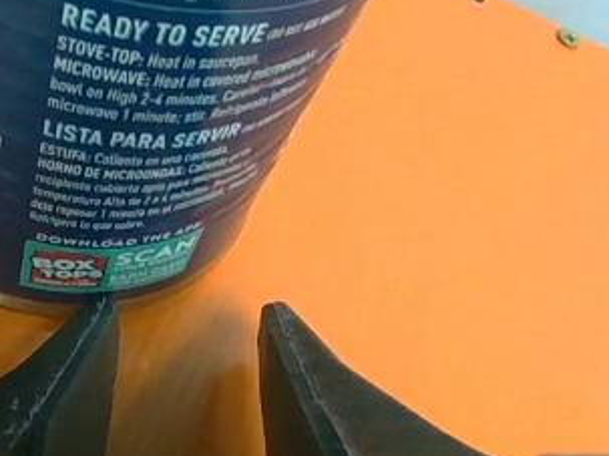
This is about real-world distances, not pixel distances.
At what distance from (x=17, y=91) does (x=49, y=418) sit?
0.040m

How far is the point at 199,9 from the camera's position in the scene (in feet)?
0.280

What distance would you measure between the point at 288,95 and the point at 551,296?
11.2 cm

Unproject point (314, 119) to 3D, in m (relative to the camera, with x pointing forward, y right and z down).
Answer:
(0.202, 0.002, -0.028)

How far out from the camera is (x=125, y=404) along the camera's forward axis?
0.144m

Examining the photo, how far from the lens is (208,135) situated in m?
0.108

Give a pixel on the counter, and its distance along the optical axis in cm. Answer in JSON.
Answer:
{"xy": [455, 191], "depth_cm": 20.6}

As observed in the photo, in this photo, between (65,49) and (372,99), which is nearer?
(65,49)

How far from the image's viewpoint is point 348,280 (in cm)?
17.9

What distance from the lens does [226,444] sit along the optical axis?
0.484ft

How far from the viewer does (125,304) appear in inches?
5.85

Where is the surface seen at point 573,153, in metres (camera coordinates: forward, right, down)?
(0.230, 0.075, -0.021)

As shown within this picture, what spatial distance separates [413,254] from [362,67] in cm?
5.9

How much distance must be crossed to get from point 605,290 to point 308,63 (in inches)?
5.10

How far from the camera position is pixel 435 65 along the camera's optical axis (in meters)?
0.230

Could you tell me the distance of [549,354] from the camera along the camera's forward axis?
7.41 inches

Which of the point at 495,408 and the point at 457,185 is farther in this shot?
the point at 457,185
